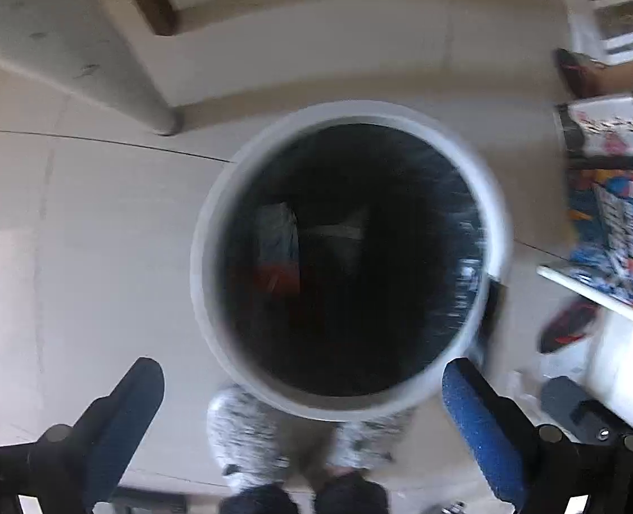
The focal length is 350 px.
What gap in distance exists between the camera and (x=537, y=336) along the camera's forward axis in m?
0.63

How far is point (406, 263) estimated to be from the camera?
0.37m

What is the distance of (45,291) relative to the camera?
44.5cm

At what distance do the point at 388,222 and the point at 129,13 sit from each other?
0.53 m

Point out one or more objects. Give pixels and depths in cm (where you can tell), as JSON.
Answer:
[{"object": "grey table leg", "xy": [73, 59], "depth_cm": 14.7}, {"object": "black box", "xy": [618, 127]}]

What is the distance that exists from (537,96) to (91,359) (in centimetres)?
96.8

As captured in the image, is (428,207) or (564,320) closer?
(428,207)

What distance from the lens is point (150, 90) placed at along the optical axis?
299 mm

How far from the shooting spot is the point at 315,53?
0.46 meters

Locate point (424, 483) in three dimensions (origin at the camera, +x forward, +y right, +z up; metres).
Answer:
(0.661, 0.265, -0.539)

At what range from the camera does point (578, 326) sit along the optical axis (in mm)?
578

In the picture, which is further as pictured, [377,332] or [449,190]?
[377,332]

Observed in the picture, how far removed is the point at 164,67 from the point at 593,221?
0.79 meters

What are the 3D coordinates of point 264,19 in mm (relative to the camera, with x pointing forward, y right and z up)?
(435, -76, 367)

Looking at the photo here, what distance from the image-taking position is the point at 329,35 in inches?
17.92

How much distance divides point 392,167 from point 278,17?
0.34 metres

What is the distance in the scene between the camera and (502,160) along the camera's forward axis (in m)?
0.54

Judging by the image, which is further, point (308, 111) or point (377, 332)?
point (377, 332)
